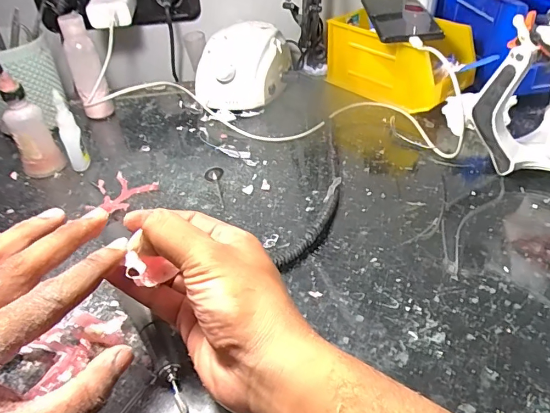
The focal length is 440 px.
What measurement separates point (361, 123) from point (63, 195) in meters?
0.349

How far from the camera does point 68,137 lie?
459 mm

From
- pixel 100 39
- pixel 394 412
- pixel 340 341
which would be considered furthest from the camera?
pixel 100 39

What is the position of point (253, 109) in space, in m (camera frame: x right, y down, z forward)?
(-0.028, -0.126, 0.562)

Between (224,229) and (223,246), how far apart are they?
4.3 cm

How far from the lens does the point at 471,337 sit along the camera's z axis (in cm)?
30.9

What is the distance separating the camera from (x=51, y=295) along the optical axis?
0.214 meters

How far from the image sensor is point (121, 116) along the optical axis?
1.904 ft

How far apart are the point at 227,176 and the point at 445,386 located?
28.3 cm

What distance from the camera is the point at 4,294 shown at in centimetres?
21.2

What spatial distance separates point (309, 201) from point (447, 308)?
162mm

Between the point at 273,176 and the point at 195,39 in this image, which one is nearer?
the point at 273,176

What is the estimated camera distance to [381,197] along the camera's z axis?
42.9 cm

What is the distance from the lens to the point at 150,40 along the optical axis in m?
0.647

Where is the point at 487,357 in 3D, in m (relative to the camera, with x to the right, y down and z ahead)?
(0.144, 0.102, 0.295)

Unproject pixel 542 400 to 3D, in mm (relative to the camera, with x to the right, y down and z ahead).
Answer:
(166, 121, 271)

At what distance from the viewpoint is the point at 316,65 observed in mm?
647

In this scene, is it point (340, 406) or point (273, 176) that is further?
point (273, 176)

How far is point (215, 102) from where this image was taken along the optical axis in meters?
0.554

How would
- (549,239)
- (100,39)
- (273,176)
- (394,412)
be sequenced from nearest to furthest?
(394,412) < (549,239) < (273,176) < (100,39)

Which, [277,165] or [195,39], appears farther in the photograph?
[195,39]

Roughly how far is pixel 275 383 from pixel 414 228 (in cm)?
23.8
